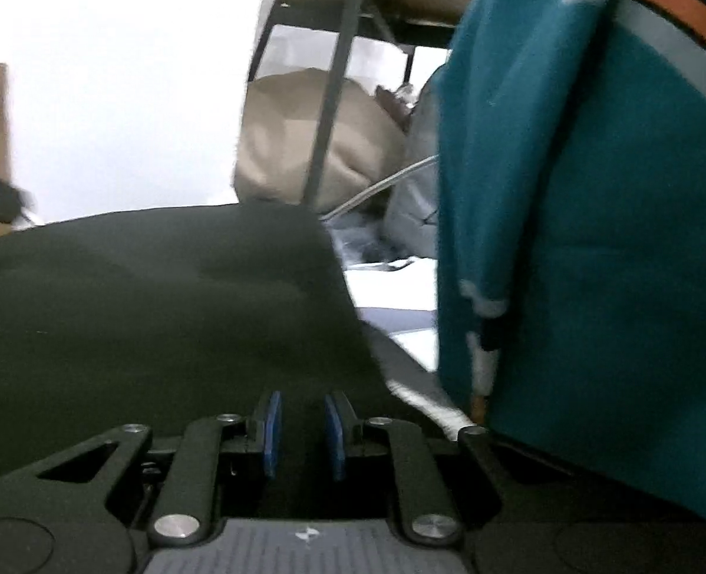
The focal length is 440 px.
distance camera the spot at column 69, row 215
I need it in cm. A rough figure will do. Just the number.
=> 32
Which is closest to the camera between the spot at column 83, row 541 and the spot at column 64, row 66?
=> spot at column 83, row 541
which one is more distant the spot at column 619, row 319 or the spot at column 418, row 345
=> spot at column 418, row 345
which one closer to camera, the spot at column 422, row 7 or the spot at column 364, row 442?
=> spot at column 364, row 442
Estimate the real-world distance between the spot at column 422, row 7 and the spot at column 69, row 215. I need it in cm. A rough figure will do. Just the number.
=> 54
